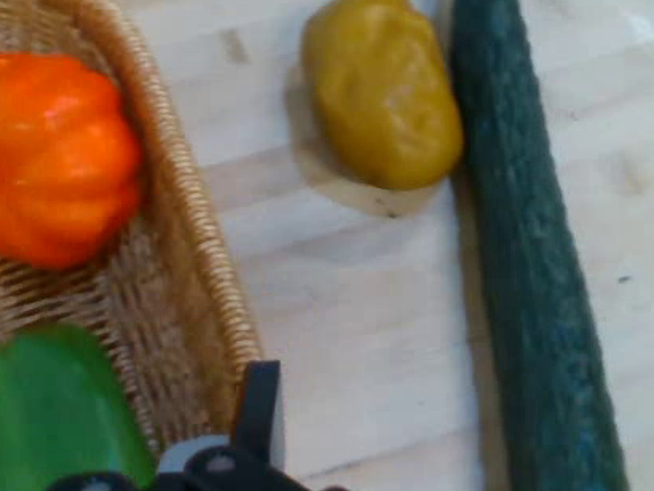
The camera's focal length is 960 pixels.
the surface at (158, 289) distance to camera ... 38.2 cm.
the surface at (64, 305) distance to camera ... 38.8 cm.
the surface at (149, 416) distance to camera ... 36.9 cm.
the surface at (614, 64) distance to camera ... 44.6 cm.
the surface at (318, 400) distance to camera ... 37.8 cm.
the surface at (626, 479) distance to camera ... 33.5 cm.
